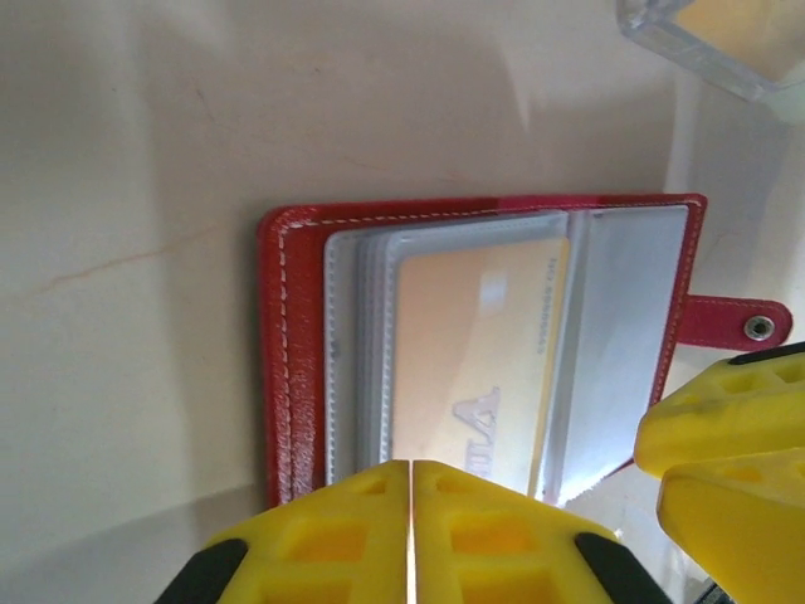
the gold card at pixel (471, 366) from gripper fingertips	3 cm.
